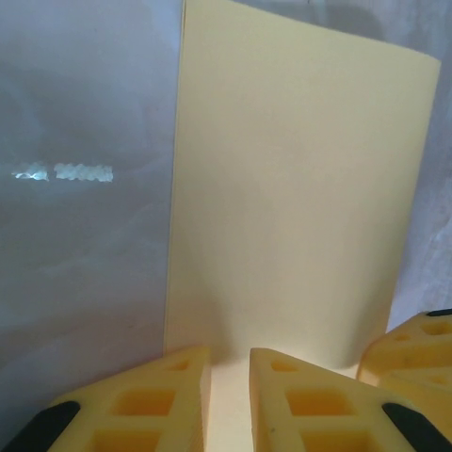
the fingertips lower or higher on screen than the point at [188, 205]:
Lower.
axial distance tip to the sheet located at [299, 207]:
34 mm.
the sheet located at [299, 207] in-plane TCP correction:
Right 21 mm, up 29 mm.
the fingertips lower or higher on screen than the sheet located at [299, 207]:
Lower.
